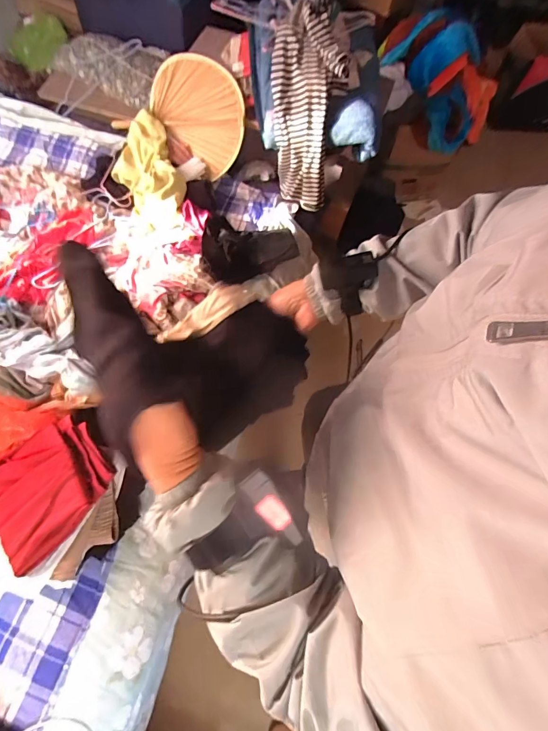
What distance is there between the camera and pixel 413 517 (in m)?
0.224

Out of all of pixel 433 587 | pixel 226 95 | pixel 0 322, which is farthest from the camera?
pixel 226 95

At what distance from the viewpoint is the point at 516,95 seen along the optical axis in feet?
6.625

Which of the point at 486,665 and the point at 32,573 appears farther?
the point at 32,573

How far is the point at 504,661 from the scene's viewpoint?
0.159m

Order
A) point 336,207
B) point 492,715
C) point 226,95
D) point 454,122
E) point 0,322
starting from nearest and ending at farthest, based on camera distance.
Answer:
point 492,715, point 0,322, point 226,95, point 336,207, point 454,122

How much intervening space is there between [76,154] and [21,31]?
819mm

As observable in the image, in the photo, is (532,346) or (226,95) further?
(226,95)

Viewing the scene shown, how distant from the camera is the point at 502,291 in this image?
7.39 inches

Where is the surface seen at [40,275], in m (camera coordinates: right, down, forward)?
(-0.609, -0.238, 0.930)

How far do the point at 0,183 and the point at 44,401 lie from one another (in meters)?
0.648

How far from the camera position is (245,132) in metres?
1.066

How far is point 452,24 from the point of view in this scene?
4.712ft

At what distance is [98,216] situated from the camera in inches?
40.24

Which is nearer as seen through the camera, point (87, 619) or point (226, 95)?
point (87, 619)

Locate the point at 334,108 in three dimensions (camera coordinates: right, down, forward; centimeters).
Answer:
(15.4, -68.0, 95.4)

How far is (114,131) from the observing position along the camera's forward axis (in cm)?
113.0

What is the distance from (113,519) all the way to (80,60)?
56.14 inches

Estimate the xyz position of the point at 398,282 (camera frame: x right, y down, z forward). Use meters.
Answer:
(0.149, -0.104, 0.458)

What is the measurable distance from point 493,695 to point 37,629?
0.944 meters

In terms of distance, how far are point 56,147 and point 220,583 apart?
133.2 cm

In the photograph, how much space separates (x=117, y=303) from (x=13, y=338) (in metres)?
0.690

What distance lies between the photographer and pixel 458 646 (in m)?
0.176
